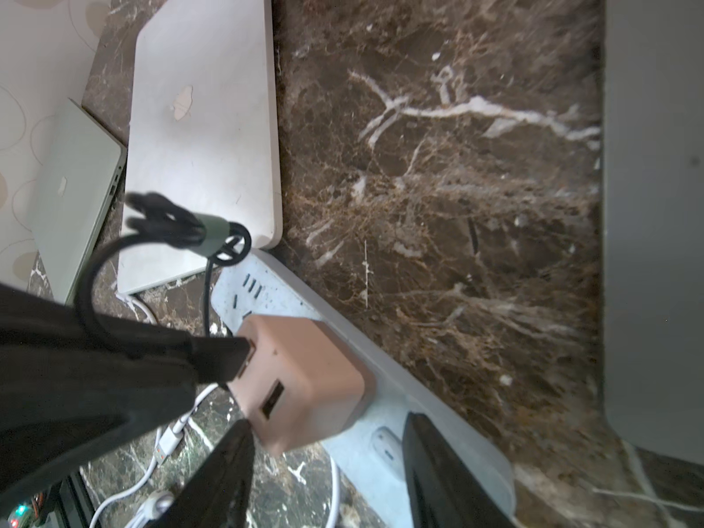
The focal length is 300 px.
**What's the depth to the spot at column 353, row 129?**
about 18.4 cm

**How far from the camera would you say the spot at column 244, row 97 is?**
about 21.9 cm

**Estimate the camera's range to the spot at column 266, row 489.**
about 17.7 cm

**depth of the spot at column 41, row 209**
about 43.7 cm

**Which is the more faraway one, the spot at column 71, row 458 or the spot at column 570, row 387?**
the spot at column 570, row 387

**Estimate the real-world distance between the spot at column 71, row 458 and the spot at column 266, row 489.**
about 13.7 cm

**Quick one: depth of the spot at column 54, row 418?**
about 5.9 cm

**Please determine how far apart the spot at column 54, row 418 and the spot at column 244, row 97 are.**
about 22.0 cm

